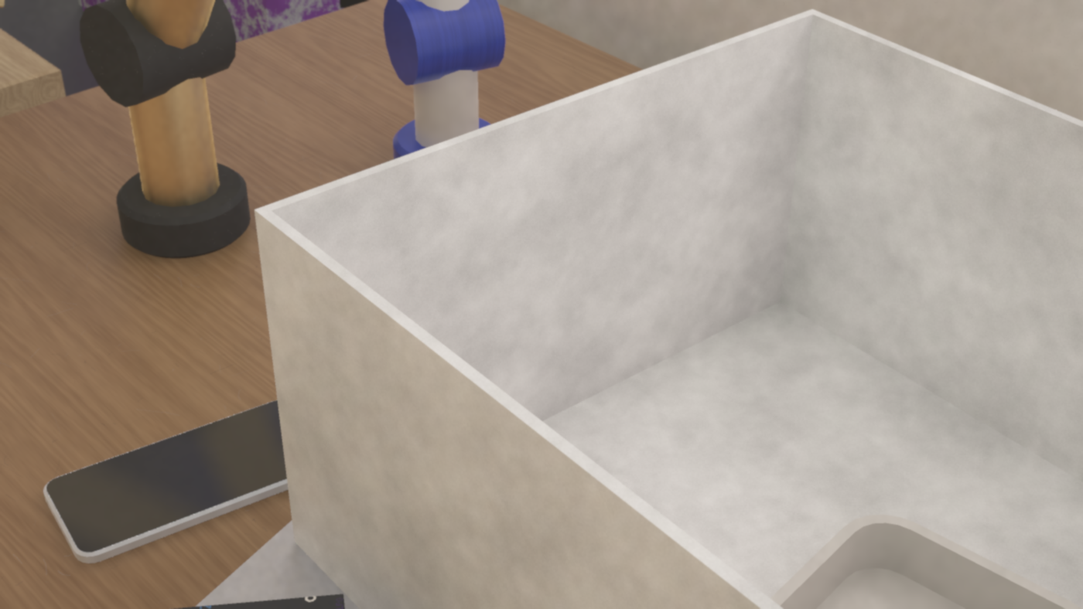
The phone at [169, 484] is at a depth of 0.875 meters.
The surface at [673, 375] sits 0.974 meters from the camera.
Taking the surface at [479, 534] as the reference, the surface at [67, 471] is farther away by 0.244 meters.
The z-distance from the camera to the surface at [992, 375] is 0.914 meters.
